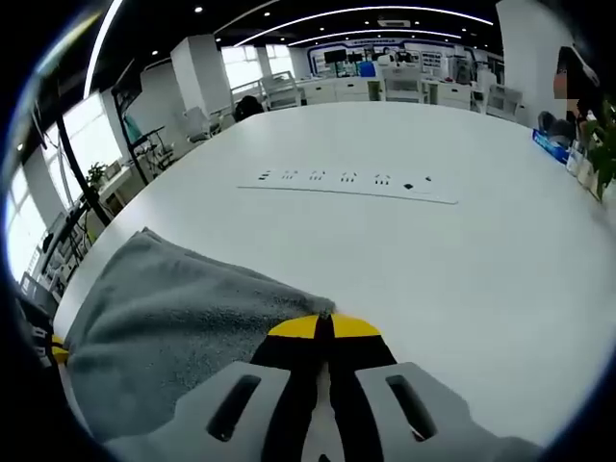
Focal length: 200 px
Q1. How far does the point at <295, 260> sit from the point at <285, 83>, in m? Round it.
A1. Best guess: 2.74 metres.

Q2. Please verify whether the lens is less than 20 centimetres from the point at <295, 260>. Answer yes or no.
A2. yes

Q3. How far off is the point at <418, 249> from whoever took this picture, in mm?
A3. It's 152 millimetres away.

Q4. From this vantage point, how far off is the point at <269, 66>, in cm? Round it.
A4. Its depth is about 451 centimetres.

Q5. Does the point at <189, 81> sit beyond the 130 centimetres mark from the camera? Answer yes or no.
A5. yes

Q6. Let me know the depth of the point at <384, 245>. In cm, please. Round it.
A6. Roughly 16 centimetres.

